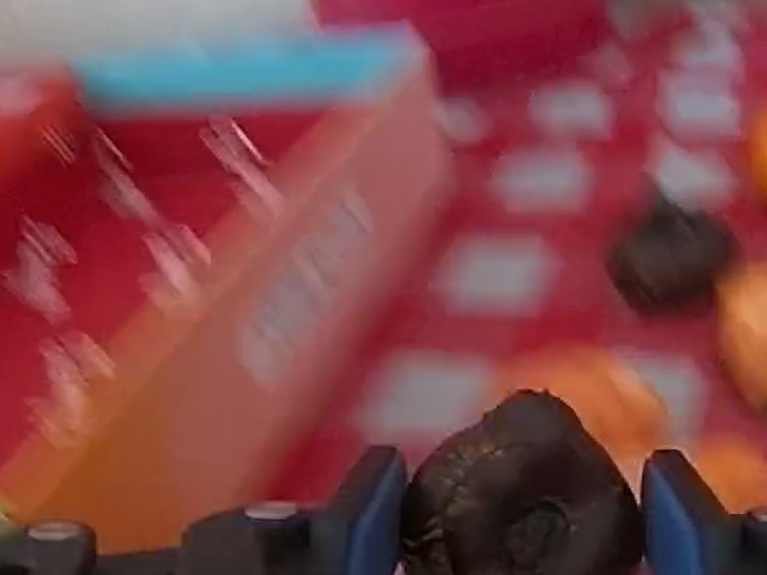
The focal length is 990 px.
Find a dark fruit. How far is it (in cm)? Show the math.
Position in the image: (670, 255)
Opposite edges: (631, 304), (709, 214)
Apparent size = √((709 − 631)² + (304 − 214)²) = 119 px
Real size ≈ 3.5 cm
Depth = focal length × real size / apparent size = 990 × 3.5 / 119 = 29.1 cm
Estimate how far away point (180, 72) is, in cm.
38.8
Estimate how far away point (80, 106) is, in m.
0.40
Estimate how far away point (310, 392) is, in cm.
26.5
